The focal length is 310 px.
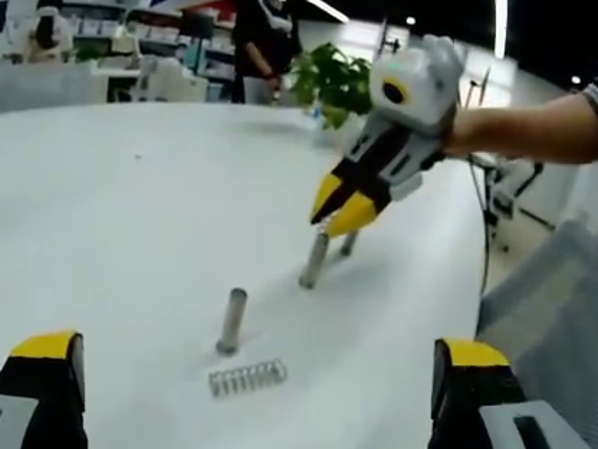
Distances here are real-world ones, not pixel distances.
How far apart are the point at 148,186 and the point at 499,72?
4.852 metres

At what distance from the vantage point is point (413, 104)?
22.5cm

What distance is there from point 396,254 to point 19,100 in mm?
1170

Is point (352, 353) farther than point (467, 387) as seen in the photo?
Yes

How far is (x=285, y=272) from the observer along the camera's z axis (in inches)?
12.44

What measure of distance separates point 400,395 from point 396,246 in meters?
0.253

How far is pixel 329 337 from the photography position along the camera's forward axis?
9.79 inches

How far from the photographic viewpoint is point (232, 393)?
0.584 ft

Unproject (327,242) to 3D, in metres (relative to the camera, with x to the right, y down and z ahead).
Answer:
(0.026, 0.017, 0.281)

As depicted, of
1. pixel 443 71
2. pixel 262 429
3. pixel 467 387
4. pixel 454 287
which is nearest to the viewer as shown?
pixel 467 387

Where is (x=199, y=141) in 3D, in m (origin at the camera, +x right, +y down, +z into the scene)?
(-0.238, -0.197, 0.681)

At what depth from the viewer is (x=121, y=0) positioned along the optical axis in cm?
309.2

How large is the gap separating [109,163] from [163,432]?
46.1cm

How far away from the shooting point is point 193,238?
0.327m

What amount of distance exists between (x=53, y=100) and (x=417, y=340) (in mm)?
1198

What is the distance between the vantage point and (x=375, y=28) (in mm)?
4080

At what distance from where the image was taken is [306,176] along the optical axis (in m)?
0.623

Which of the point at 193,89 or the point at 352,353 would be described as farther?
the point at 193,89

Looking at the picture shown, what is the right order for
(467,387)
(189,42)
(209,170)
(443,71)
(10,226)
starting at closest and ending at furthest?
(467,387) < (443,71) < (10,226) < (209,170) < (189,42)

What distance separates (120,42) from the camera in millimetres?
2377

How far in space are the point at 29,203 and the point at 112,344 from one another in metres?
0.255

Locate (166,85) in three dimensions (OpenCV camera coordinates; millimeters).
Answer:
(-1247, -1311, 2471)
